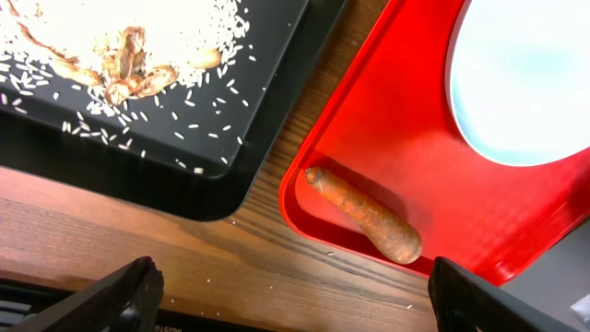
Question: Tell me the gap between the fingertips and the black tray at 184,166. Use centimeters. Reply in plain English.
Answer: I estimate 14.9 cm.

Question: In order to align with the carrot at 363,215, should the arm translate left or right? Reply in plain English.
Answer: Confirmed: right.

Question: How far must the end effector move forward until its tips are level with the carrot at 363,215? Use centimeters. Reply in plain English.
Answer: 12.4 cm.

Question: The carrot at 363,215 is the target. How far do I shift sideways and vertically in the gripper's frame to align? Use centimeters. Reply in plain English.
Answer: The sideways and vertical offset from the gripper's axis to the carrot at 363,215 is 5.4 cm to the right and 6.5 cm down.

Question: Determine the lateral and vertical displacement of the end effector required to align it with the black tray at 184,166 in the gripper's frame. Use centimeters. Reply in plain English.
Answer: The gripper should go 8.0 cm to the left and 2.3 cm down.

